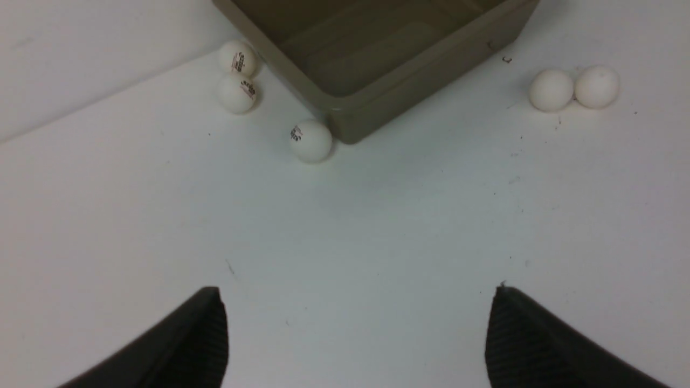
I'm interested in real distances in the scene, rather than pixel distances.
distance the spot at 493,89 and the spot at 652,247
Use a full sentence.
=> A string stretched from the spot at 493,89 to the spot at 652,247 would measure 8.5in.
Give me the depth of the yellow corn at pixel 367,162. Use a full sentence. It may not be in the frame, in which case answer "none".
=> none
how far away is the bin at pixel 409,75 from the camera in this shot
Use a full sentence. It may not be in the frame, in which case answer "none".
=> The depth of the bin at pixel 409,75 is 15.8in.
